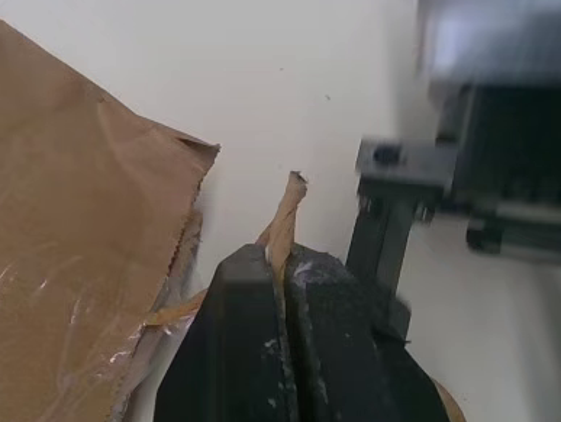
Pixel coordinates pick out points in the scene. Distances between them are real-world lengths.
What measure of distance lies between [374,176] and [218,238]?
0.082 metres

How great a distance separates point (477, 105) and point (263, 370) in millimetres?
76

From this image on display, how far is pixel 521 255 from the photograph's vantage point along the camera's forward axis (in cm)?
14.1

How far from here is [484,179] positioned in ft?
0.366

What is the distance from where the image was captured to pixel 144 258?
0.165 meters

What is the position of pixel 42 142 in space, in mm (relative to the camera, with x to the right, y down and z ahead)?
(-73, -21, 170)

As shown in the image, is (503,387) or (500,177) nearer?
(500,177)

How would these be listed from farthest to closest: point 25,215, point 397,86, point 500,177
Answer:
1. point 397,86
2. point 25,215
3. point 500,177

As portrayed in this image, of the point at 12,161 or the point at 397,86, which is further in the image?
the point at 397,86

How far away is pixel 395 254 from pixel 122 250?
7.6 centimetres

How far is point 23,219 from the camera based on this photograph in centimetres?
15.5

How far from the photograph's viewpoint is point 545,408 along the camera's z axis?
165 millimetres

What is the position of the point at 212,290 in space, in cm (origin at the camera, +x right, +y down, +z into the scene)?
(-0.9, 1.1, 7.7)

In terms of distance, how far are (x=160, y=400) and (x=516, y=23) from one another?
0.249 feet

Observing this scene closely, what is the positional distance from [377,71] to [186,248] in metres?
0.125

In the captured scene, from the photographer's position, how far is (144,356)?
0.490 feet

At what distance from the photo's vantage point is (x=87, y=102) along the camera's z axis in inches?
7.31

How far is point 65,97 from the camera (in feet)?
0.592

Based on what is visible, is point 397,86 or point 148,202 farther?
point 397,86

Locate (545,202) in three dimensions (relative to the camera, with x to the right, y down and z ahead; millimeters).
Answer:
(47, -2, 106)

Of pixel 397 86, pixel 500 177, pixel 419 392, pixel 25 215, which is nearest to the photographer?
pixel 419 392

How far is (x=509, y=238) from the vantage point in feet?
0.440
